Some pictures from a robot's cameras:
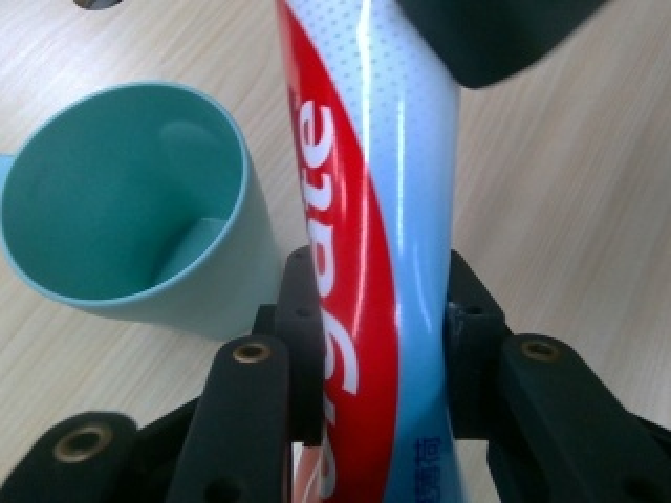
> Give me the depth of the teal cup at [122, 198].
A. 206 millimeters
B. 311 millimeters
A
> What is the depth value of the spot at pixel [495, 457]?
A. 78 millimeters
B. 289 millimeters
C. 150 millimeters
A
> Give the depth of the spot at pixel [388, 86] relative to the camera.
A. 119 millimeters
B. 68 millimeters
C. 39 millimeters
B
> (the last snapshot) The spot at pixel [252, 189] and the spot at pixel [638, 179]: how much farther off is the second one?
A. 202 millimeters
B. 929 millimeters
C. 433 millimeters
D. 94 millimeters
D
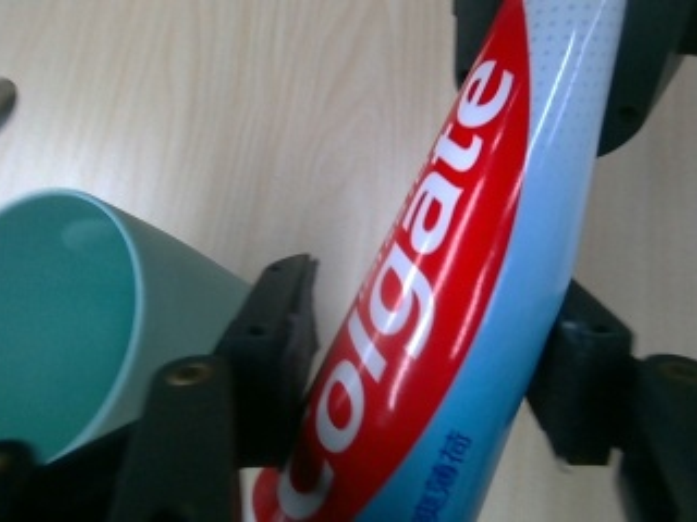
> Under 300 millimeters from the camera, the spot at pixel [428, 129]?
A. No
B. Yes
B
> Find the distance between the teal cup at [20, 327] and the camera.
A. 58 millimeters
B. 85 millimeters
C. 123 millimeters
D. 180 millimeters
D
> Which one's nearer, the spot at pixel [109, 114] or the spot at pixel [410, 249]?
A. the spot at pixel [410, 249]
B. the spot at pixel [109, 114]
A
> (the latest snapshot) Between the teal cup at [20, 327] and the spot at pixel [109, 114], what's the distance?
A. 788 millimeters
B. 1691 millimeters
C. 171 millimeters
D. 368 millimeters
C
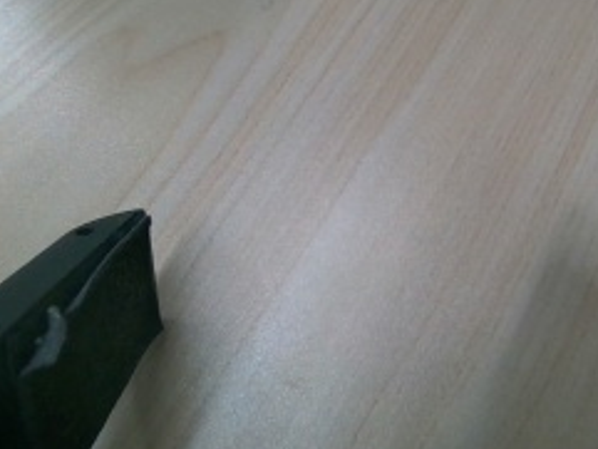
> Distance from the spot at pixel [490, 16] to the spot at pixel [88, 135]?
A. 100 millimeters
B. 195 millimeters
A
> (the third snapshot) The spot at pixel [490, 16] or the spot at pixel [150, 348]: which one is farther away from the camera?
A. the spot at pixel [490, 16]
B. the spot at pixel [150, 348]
A
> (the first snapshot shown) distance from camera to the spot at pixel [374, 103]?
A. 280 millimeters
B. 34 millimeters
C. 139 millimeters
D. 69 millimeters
D
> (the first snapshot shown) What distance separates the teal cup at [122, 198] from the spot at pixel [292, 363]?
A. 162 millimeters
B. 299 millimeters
A
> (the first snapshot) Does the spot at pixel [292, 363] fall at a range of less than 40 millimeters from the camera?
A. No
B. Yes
A
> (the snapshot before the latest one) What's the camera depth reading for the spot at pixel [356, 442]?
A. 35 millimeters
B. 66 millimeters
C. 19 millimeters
B
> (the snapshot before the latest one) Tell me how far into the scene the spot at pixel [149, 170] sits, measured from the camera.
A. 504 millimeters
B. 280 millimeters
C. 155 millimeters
B
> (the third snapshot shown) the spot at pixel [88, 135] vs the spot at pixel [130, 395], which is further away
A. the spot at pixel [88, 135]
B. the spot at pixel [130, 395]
A
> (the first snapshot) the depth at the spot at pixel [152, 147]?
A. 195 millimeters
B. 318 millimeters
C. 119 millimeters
A
